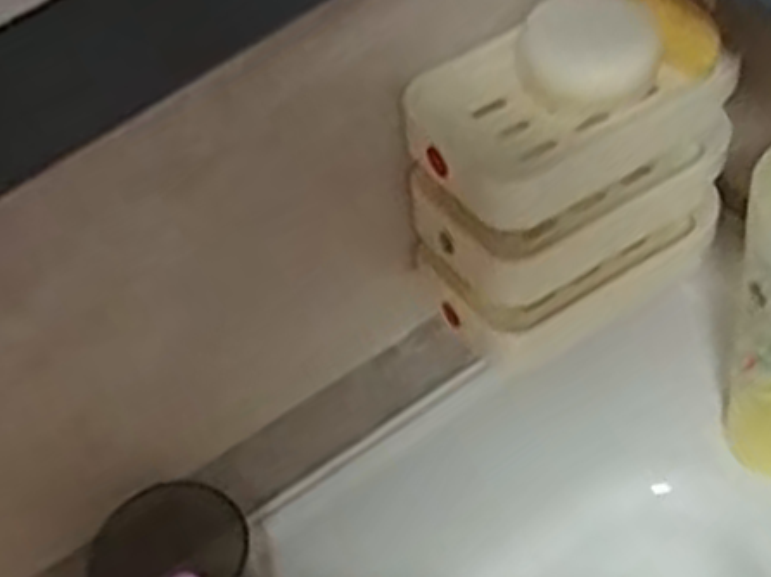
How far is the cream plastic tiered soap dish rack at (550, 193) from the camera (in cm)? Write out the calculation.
Endpoints: (405, 142), (730, 142)
Real span ~ 15.7 cm
Span in the image = 730 - 405 = 325 px
Focal length ~ 1340 px
Depth = focal length * real span / span in the image = 1340 * 15.7 / 325 = 64.7 cm
